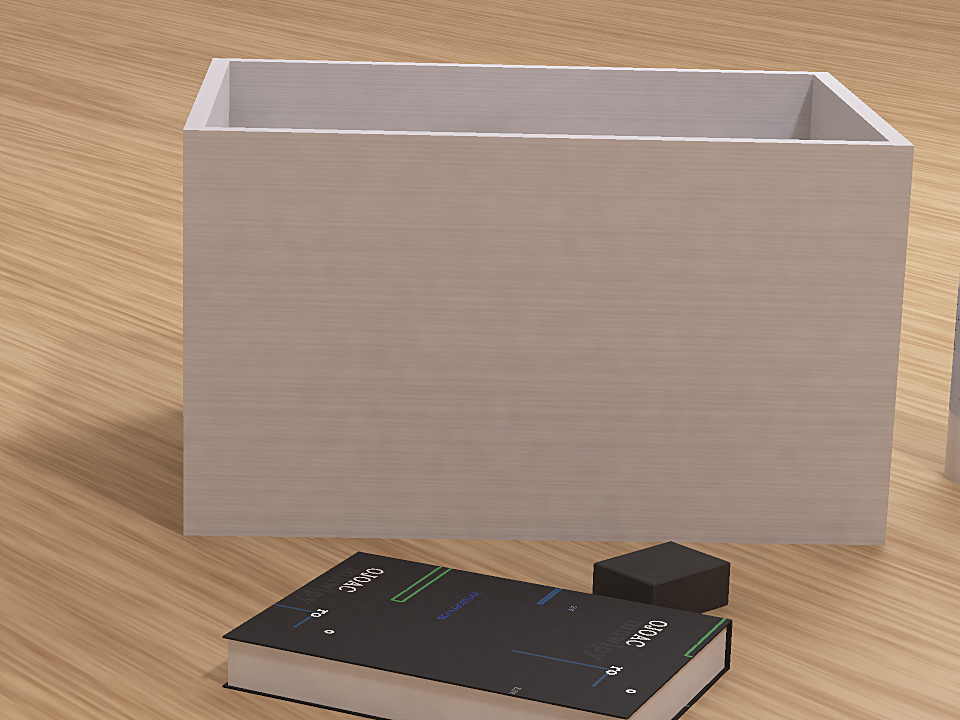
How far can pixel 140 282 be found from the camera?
6.362 feet

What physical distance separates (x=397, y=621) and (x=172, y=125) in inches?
59.34

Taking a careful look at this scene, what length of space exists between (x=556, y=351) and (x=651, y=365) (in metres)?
0.051

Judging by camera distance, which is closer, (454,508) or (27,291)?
(454,508)

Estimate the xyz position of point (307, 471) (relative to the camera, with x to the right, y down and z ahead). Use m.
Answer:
(-0.092, 0.060, 1.365)

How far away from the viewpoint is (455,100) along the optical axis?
1.568 meters

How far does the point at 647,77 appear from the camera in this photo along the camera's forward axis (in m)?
1.570

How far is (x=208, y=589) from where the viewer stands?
1291 millimetres

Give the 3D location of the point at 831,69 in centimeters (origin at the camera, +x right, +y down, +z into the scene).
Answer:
(43.4, -35.9, 315.3)

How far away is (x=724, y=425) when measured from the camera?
4.488 ft

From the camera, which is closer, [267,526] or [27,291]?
[267,526]

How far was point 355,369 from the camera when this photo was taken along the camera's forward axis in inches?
53.21

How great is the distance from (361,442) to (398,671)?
257mm

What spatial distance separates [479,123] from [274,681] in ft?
1.697

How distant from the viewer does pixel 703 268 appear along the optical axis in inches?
52.96

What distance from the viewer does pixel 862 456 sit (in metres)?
1.376

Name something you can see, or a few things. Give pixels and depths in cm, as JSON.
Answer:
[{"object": "block", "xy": [665, 578], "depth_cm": 125.7}]
